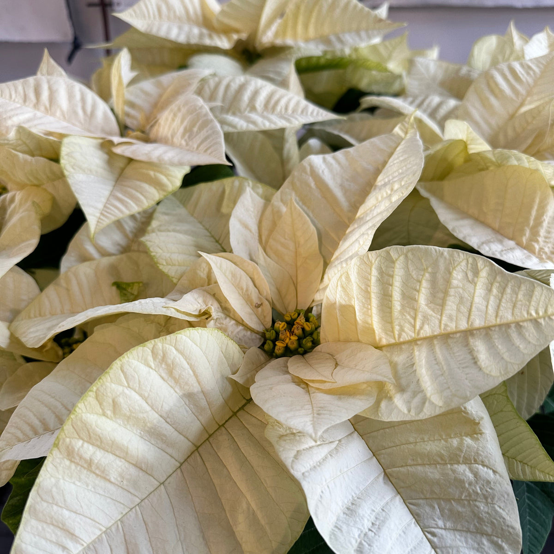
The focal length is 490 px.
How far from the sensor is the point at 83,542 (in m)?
0.20

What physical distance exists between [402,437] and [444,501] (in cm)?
3

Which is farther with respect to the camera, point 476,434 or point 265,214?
point 265,214

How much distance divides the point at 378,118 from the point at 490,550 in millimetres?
367

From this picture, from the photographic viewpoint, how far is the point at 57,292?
0.34m

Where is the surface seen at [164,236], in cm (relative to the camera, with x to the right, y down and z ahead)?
(-8, -3, 34)

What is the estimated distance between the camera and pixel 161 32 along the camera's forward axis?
51 centimetres

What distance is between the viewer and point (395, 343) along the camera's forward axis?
247 millimetres

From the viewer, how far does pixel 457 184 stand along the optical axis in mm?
356

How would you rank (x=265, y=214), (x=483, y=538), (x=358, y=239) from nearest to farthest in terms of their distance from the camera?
(x=483, y=538), (x=358, y=239), (x=265, y=214)

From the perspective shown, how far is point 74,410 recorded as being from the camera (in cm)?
21

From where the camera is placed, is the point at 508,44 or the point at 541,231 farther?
the point at 508,44

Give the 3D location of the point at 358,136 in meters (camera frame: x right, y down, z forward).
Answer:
(0.08, -0.13, 0.46)

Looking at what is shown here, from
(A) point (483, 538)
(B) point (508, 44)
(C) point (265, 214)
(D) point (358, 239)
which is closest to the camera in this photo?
(A) point (483, 538)

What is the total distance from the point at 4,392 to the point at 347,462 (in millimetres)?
235

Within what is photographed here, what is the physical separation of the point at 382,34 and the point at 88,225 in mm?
359

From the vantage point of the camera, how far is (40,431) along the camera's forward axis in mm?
259

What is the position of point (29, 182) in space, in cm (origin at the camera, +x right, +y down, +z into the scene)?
(-19, -7, 38)

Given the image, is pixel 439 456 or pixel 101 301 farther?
pixel 101 301

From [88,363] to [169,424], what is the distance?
92 millimetres

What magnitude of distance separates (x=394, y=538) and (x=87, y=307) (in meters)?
0.24

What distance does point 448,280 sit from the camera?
9.4 inches

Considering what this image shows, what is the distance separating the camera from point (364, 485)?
0.23 m
